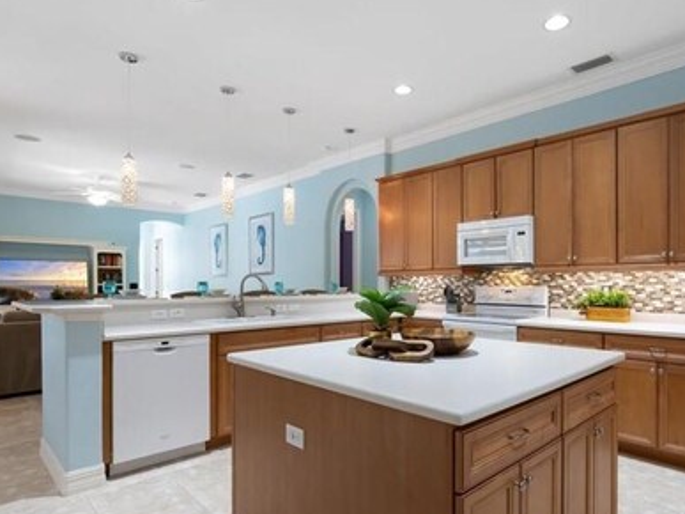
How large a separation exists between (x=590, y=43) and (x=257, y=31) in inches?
92.2

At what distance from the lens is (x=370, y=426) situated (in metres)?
1.26

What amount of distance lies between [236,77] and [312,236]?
2.95 meters

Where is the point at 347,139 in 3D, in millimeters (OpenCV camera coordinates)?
(113, -1415, 5773)

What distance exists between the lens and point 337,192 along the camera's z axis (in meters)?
6.47

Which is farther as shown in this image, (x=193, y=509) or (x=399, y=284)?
(x=399, y=284)

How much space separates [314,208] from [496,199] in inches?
124

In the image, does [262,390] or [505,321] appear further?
[505,321]

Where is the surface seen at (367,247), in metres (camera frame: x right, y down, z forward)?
(0.42, -0.12, 6.94)

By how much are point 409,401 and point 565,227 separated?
300cm

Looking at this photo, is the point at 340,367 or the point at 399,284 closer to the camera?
the point at 340,367

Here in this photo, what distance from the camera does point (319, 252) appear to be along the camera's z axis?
259 inches

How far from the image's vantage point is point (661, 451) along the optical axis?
8.59ft

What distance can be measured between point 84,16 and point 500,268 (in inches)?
147

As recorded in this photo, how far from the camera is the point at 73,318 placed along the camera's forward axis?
273cm

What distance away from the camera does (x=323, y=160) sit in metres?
6.61

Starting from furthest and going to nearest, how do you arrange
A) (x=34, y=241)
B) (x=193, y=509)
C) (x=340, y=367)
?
(x=34, y=241) > (x=193, y=509) > (x=340, y=367)

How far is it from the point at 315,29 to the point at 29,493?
3338 mm

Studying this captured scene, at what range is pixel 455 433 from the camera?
1040 millimetres

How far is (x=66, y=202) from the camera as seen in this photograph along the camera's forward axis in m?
9.56

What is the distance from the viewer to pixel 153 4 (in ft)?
10.0

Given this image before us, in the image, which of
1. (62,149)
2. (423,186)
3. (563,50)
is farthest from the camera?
(62,149)

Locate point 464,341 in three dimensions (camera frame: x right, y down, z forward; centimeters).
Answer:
(52, 36, 184)
